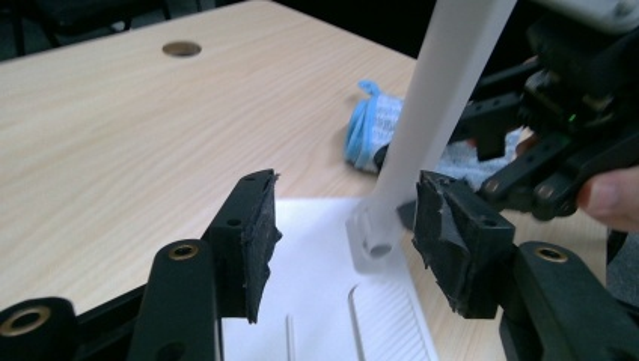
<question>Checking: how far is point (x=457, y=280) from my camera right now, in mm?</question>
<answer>77 millimeters.</answer>
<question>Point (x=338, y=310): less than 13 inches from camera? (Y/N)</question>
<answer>Y.</answer>
